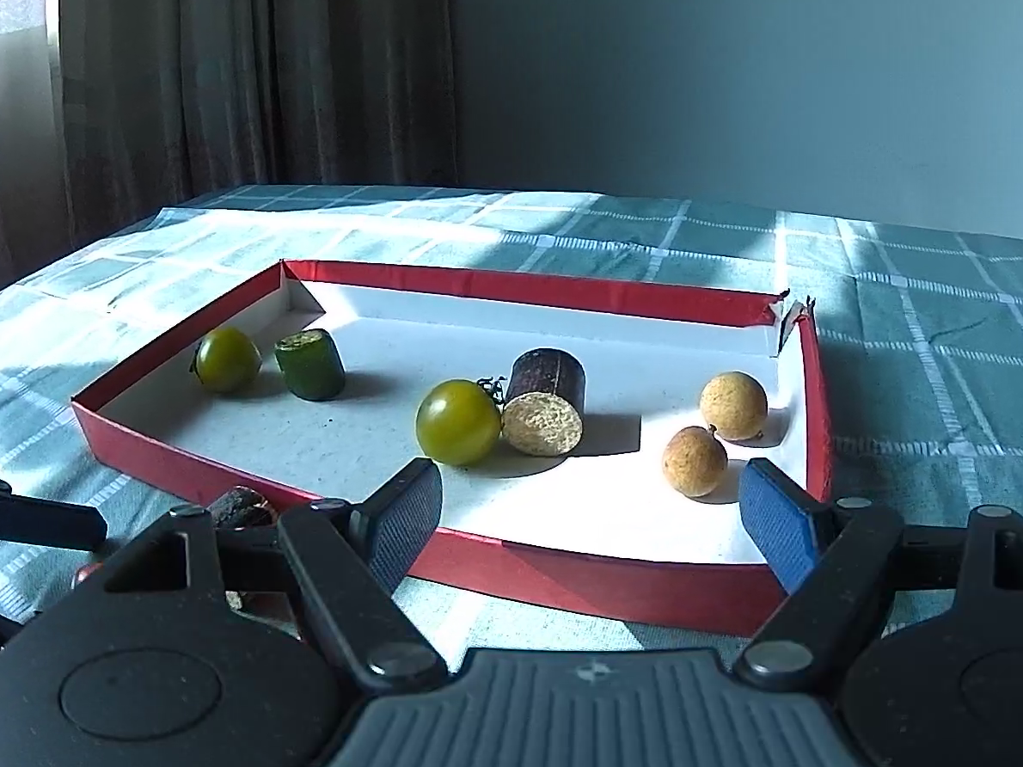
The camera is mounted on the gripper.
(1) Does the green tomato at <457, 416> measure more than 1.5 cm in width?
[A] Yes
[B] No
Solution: A
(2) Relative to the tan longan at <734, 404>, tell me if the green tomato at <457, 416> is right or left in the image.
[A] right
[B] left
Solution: B
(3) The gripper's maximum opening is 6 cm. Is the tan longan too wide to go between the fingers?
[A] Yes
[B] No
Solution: B
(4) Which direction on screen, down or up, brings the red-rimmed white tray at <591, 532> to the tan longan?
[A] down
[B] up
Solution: B
